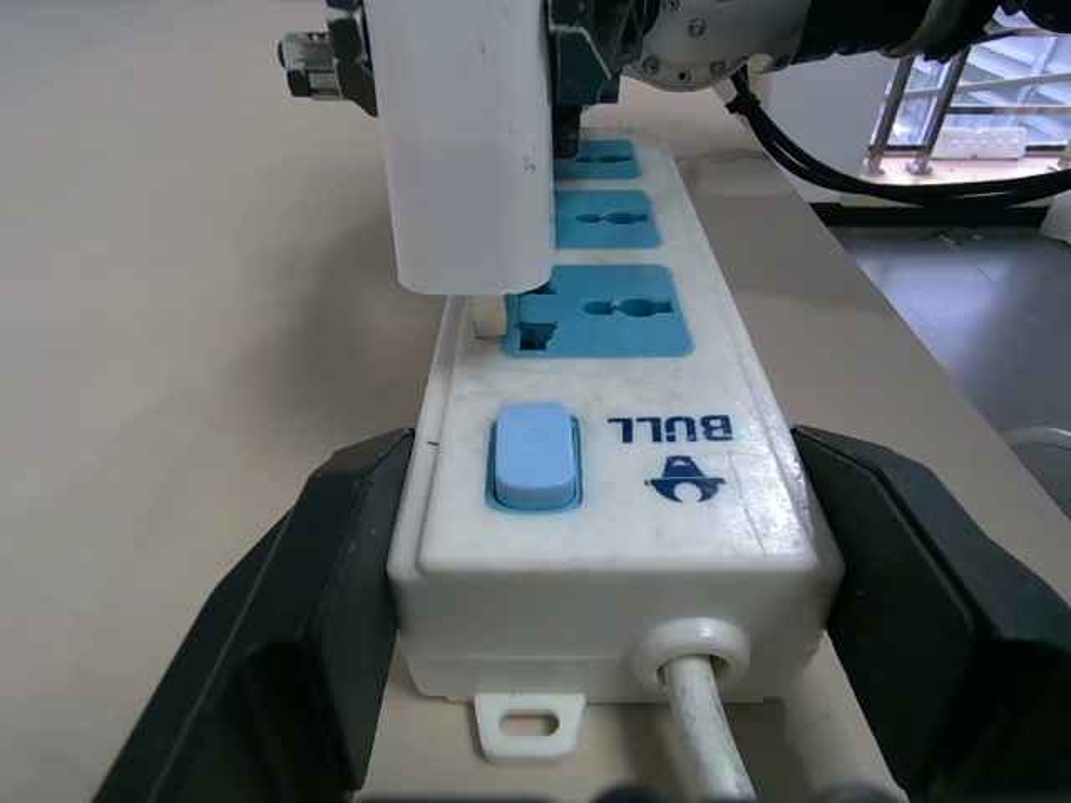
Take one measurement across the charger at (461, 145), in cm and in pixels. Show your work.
Physical span: about 2.2 cm
Edge pixels: (383, 151), (552, 140)
Span in pixels = sqrt((552 - 383)^2 + (151 - 140)^2) = 169 px
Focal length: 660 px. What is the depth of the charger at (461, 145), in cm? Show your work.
Depth = focal length * physical span / span in pixels = 660 * 2.2 / 169 = 8.6 cm
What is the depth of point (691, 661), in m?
0.086
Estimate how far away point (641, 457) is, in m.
0.095
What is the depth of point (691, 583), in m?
0.081
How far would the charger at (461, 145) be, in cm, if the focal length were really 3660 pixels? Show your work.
Depth = focal length * physical span / span in pixels = 3660 * 2.2 / 169 = 47.6 cm
